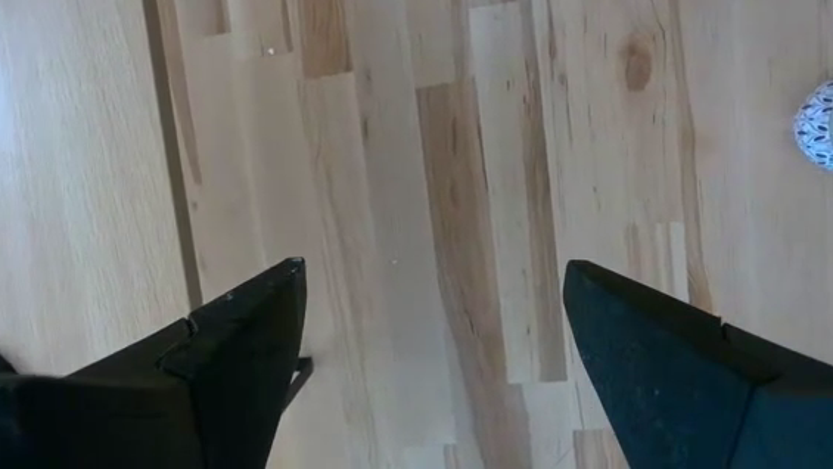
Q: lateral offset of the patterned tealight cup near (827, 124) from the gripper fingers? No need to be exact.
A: Right 25 centimeters.
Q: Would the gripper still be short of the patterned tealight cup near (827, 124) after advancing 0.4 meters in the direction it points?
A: No.
